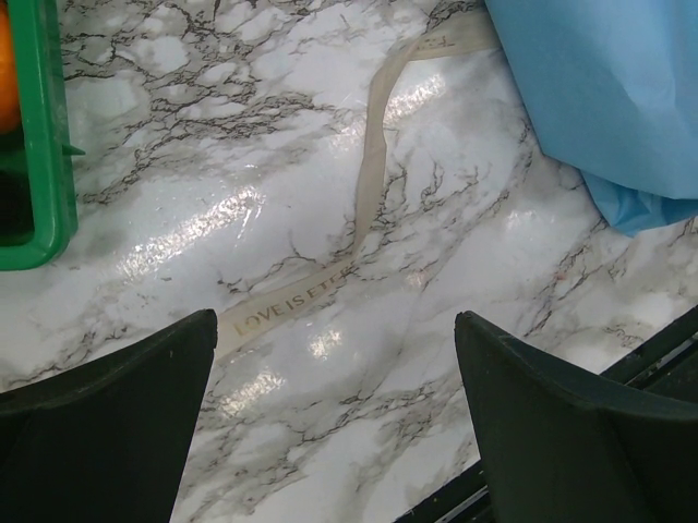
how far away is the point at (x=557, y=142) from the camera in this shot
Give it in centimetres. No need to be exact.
About 30 centimetres.
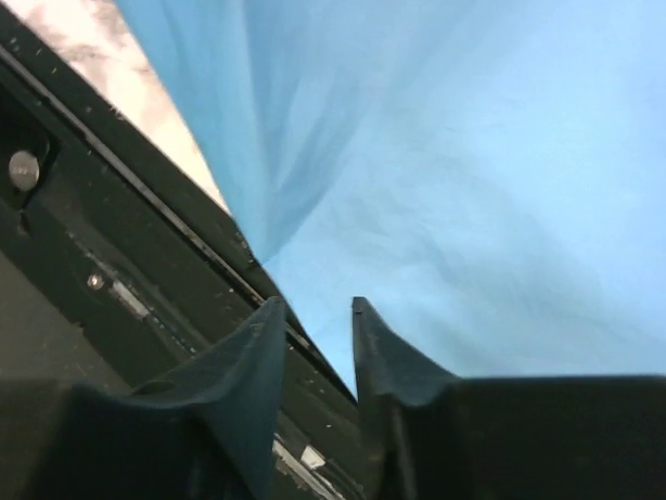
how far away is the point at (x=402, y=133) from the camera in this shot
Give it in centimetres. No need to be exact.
About 24 centimetres.
